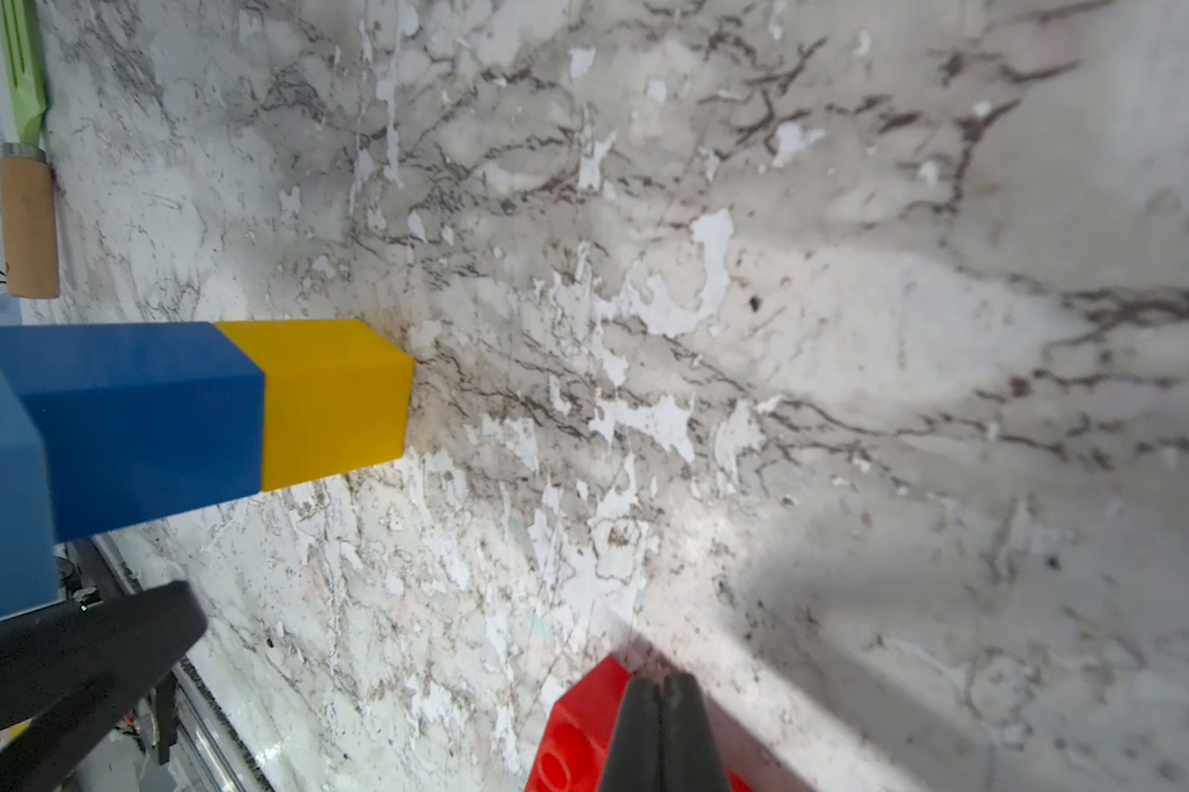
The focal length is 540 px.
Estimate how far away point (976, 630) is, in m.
0.085
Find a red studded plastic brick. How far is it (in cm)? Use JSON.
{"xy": [575, 742], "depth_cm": 11.2}
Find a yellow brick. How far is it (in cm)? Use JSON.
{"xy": [334, 372], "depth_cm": 13.9}
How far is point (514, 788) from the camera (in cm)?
15.9
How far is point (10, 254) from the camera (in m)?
0.333
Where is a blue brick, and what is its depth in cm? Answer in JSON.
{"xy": [142, 398], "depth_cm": 10.7}
